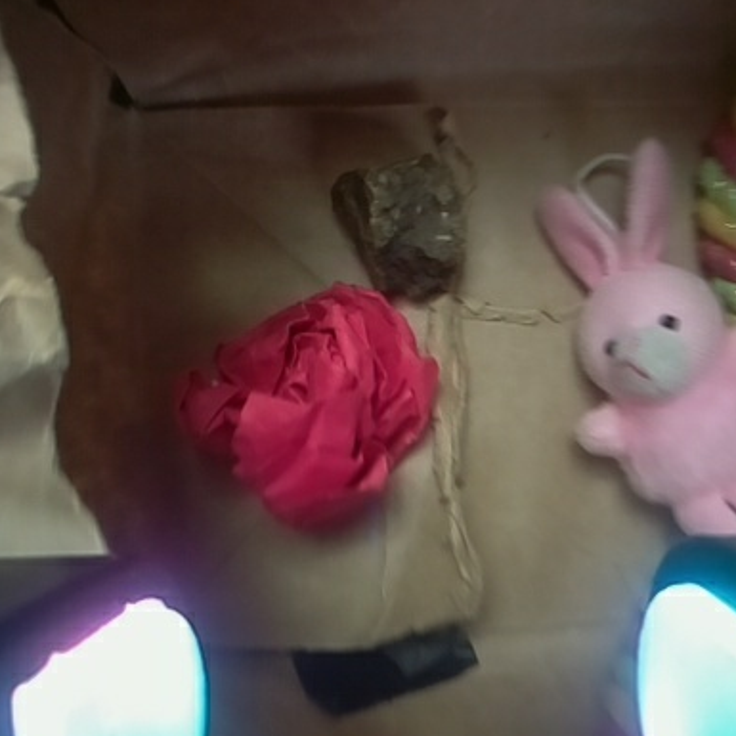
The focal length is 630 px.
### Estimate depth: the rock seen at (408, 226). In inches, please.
5.9

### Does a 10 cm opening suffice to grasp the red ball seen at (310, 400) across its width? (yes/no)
Yes.

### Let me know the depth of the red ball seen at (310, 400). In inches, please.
5.2

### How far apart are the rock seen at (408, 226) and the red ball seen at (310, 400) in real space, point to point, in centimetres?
4.9

